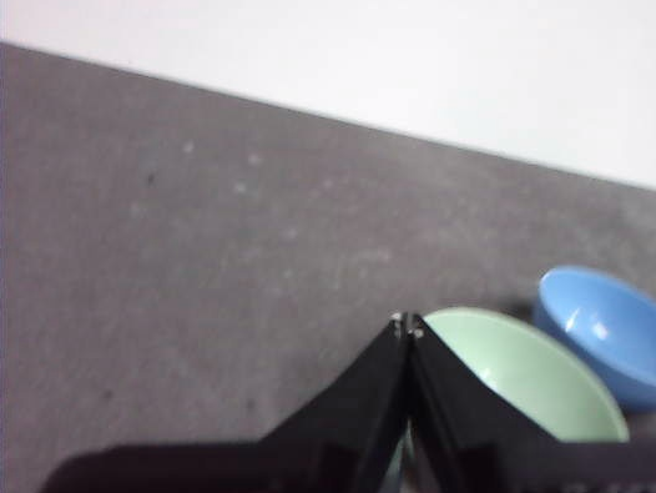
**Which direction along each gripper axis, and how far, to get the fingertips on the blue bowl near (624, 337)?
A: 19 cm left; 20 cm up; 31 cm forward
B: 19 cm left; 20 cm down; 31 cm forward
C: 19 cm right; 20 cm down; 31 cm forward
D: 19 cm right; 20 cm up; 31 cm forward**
C

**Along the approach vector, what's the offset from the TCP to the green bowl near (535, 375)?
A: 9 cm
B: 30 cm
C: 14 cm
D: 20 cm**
D

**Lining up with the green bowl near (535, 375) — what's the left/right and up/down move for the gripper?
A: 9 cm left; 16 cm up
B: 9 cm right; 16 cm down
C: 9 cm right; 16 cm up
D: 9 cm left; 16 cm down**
B

